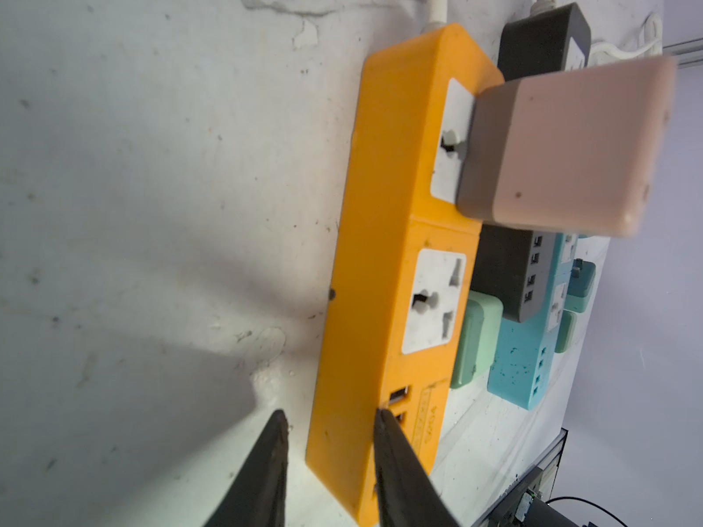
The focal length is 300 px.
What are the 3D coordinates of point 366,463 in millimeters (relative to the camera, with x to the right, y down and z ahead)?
(5, 63, 102)

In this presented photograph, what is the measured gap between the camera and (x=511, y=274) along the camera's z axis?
0.586ft

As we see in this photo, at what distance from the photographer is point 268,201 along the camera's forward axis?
0.296ft

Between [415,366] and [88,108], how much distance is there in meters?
0.11

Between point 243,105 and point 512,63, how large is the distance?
15.8 centimetres

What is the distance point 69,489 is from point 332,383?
0.248 ft

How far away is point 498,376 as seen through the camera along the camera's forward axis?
0.828ft

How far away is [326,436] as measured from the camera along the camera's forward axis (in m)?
0.12

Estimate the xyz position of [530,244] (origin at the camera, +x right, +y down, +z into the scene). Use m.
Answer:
(0.098, -0.010, 0.170)

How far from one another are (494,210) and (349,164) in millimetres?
51

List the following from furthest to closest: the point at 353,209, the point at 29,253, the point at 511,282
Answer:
the point at 511,282, the point at 353,209, the point at 29,253

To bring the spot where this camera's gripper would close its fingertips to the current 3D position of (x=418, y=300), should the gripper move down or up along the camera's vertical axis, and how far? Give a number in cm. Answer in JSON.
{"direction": "up", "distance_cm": 3.7}

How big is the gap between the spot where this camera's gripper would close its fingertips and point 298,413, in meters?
0.03

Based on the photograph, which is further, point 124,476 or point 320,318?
point 320,318

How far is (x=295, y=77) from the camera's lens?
89 millimetres

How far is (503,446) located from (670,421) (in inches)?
18.78

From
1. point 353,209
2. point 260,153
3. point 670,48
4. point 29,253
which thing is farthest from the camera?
point 670,48

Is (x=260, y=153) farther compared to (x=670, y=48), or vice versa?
(x=670, y=48)

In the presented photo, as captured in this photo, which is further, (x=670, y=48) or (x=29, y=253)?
(x=670, y=48)

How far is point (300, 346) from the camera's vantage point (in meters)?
0.11

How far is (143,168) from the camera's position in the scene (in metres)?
0.07

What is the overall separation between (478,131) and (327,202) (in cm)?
5.5

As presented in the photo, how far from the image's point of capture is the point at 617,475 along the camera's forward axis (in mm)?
604

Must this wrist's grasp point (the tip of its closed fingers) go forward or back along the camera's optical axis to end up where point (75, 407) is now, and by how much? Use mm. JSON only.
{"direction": "back", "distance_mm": 29}

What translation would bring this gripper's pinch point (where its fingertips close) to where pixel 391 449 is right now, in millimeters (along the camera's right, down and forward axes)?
(17, -5, -17)

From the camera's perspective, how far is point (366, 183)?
0.336 feet

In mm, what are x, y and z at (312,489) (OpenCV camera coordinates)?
(-18, 92, 130)
